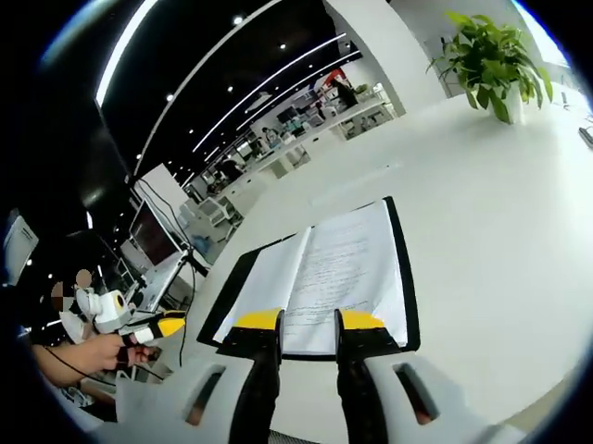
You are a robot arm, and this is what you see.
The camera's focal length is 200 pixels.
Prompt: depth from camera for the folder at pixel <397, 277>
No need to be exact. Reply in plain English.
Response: Roughly 24cm.

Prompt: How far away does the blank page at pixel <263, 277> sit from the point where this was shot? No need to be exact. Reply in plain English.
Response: It's about 44cm away.

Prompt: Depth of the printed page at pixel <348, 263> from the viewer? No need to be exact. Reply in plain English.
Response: It's roughly 31cm from the lens.

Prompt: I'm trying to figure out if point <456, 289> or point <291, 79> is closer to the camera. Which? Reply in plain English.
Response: It looks like point <456, 289> is nearer.

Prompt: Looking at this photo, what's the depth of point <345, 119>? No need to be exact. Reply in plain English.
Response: Estimated at 218cm.

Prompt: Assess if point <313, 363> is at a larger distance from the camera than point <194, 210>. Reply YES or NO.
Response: NO

